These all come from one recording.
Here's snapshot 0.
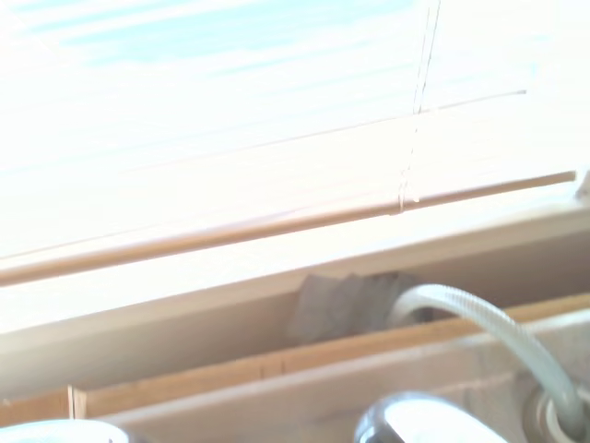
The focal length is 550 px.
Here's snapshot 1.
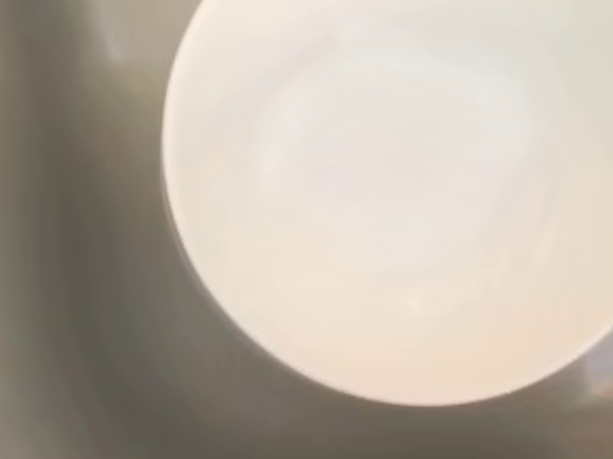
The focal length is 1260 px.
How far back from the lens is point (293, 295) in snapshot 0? It's 49.4 centimetres away.
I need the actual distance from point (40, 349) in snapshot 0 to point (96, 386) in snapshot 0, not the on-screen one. About 6.5 centimetres apart.
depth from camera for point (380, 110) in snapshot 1 Its depth is about 39.2 centimetres.
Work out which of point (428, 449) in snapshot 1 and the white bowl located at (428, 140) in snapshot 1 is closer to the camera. Looks like the white bowl located at (428, 140) in snapshot 1.
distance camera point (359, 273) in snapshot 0 I'd say 49.3 centimetres.
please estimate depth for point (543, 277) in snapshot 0 The depth is 53.3 centimetres.
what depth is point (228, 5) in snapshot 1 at Point (228, 5) in snapshot 1 sits about 36.6 centimetres away.
